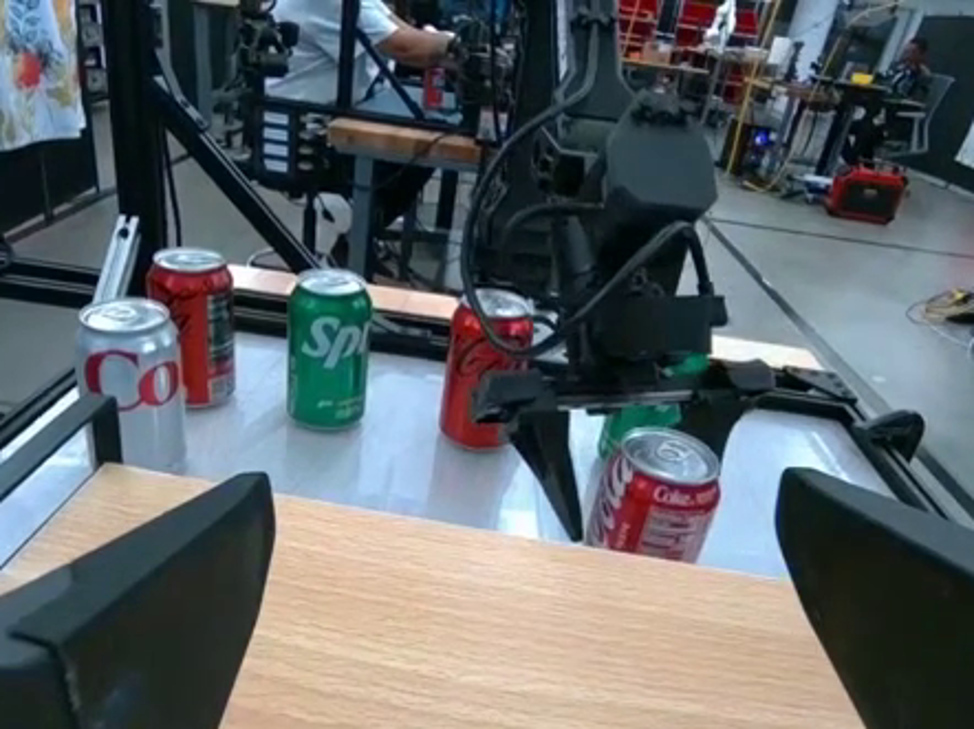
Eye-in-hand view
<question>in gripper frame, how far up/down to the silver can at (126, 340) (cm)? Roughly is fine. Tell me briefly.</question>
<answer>The gripper should go 7 centimetres down.</answer>
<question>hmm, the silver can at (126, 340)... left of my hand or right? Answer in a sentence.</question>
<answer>Compared with the jaws, the silver can at (126, 340) is off to the left.</answer>
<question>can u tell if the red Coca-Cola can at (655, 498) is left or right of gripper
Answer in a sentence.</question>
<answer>With respect to the fingers, the red Coca-Cola can at (655, 498) is located on the right.</answer>
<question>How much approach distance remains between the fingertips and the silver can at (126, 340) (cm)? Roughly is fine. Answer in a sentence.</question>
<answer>The approach-axis offset between the TCP and the silver can at (126, 340) is 34 centimetres.</answer>
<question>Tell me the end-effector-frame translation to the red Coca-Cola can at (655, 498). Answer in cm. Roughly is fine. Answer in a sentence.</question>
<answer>It's 9 centimetres to the right, 13 centimetres down and 24 centimetres forward.</answer>
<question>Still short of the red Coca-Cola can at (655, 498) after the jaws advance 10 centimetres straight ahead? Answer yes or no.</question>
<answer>yes</answer>
